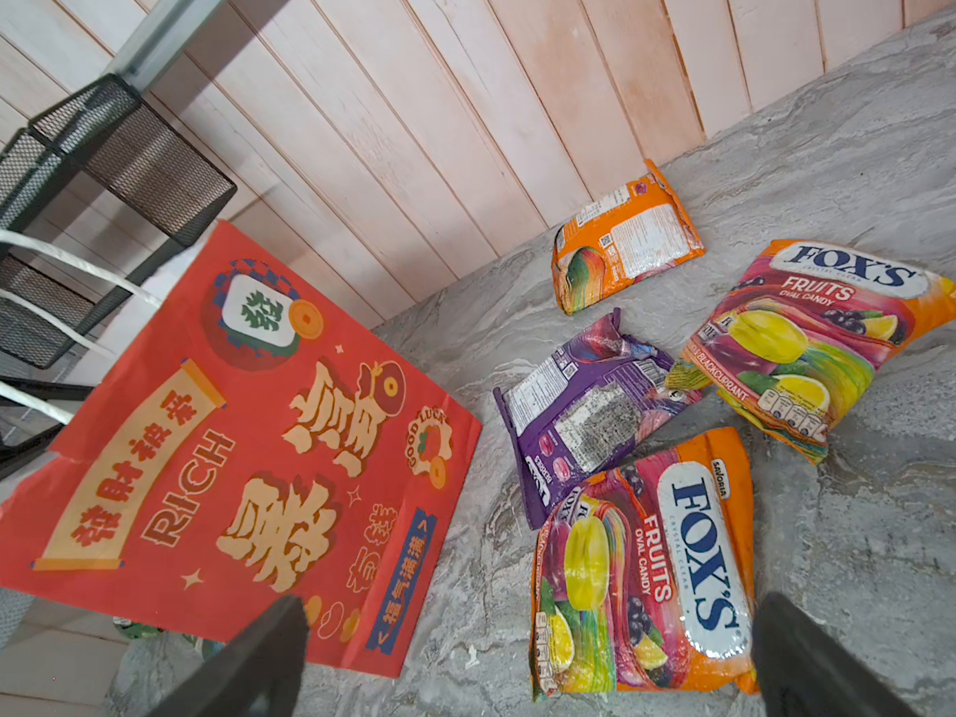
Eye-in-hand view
If a spotlight crossed the photo starting at the left edge, would it light the orange packet near (x=631, y=236) before or after lighting the centre?
Answer:
after
Which is safer from a crop that removes the bottom part of the photo, the orange packet near (x=631, y=236) or the purple packet near (x=585, y=406)?
Answer:
the orange packet
In top-left-origin pixel coordinates, is the y of the purple packet near (x=585, y=406) minus the y of the orange packet near (x=631, y=236) negative or positive?
Answer:
positive
